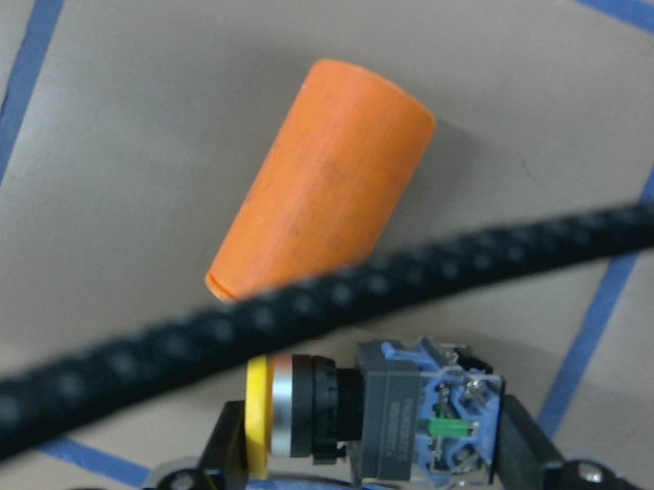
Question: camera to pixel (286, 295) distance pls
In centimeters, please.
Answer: 13.1 centimeters.

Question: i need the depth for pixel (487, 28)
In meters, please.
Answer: 0.157 meters.

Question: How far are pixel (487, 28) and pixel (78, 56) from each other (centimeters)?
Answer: 13.6 centimeters.

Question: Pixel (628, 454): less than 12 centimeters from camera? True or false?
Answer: False.

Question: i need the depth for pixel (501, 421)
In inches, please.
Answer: 5.4 inches.

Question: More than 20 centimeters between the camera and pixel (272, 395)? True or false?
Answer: False.

